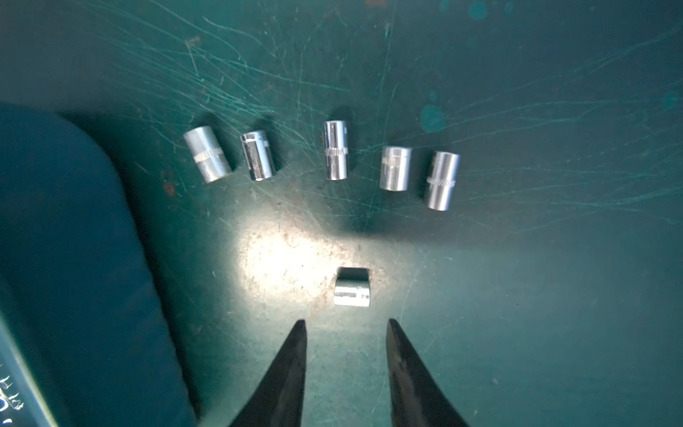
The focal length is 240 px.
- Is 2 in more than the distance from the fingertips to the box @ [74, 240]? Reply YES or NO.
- NO
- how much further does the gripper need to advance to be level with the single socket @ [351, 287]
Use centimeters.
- about 3.4 cm
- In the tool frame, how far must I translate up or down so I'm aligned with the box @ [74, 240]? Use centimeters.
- 3.6 cm up
